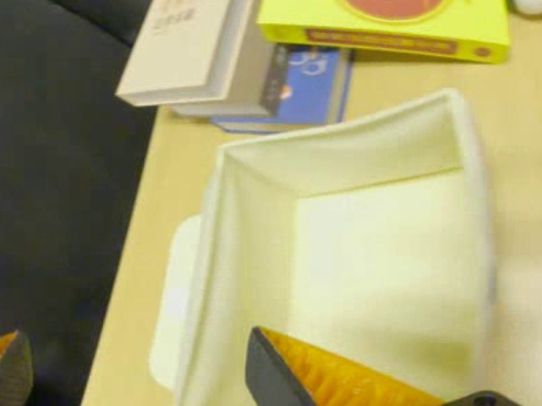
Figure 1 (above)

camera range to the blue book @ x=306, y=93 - 473mm.
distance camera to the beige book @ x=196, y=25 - 485mm.
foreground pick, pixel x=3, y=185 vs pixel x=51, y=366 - Pixel x=3, y=185.
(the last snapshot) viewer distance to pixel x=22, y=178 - 781mm.
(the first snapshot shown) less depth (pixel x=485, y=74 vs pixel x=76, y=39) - Pixel x=485, y=74.
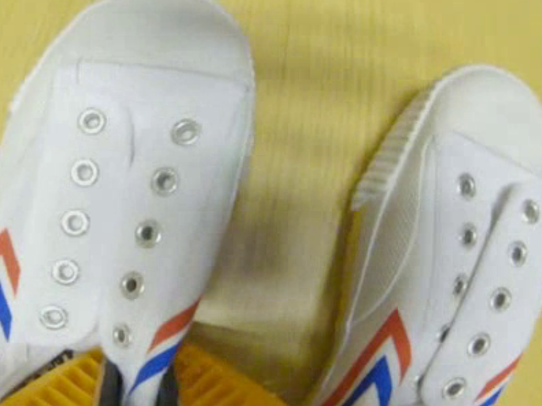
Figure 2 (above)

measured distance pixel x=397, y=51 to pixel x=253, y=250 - 116mm.
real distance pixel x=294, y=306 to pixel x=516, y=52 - 177mm.
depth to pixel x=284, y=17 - 180mm.
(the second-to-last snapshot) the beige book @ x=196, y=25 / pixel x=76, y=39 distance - 480mm.
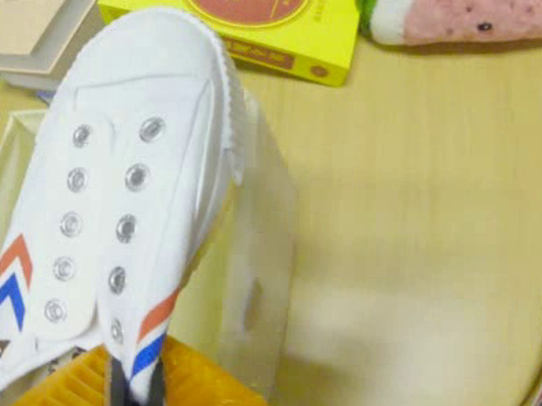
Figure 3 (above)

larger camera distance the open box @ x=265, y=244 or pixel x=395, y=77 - Pixel x=395, y=77.
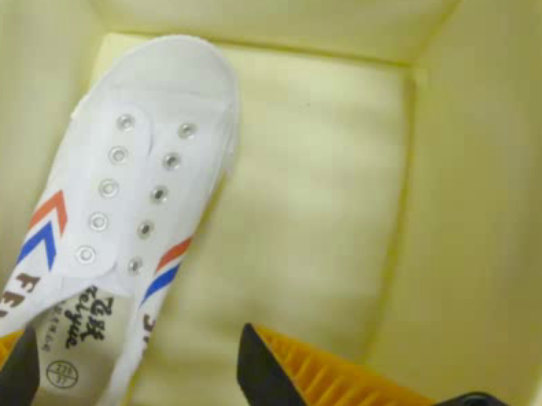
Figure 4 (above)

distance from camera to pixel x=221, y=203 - 245mm.
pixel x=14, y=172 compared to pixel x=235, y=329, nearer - Pixel x=14, y=172.
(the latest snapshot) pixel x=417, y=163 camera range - 247mm.
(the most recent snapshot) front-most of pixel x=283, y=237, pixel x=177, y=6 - Pixel x=177, y=6.
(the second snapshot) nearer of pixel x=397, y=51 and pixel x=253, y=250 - Pixel x=253, y=250.
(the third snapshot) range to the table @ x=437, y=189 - 369mm.
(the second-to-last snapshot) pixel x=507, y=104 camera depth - 381mm.
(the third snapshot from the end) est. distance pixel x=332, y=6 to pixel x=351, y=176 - 91mm.
